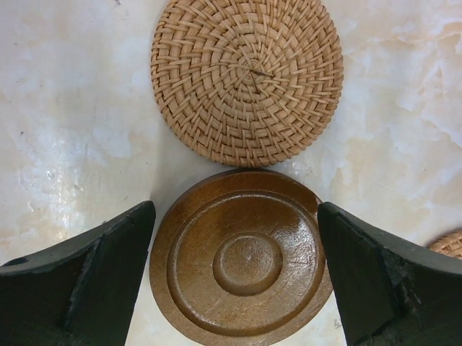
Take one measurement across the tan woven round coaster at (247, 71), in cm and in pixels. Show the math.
Real span ≈ 9.9 cm
Edge pixels: (153, 83), (341, 83)
Apparent span = 341 − 153 = 188 px
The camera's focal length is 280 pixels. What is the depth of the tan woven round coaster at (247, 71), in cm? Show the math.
Depth = focal length × real span ÷ apparent span = 280 × 9.9 ÷ 188 = 14.7 cm
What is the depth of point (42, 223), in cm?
14.6
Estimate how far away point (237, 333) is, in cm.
17.0
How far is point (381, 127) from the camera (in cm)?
16.4
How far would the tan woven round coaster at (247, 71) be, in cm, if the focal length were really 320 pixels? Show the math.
Depth = focal length × real span ÷ apparent span = 320 × 9.9 ÷ 188 = 16.9 cm
